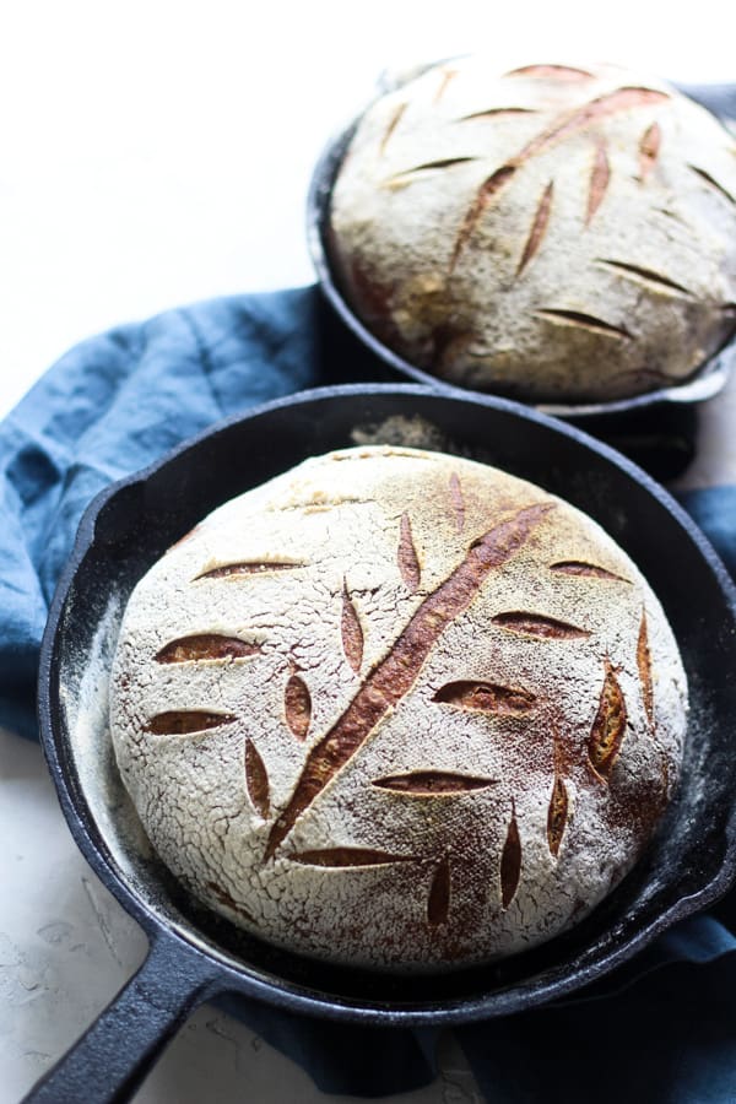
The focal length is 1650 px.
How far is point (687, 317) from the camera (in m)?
0.759
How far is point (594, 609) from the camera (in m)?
0.619
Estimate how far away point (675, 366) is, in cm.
76.5
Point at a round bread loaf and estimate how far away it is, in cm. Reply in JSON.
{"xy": [400, 712], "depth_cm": 58.4}
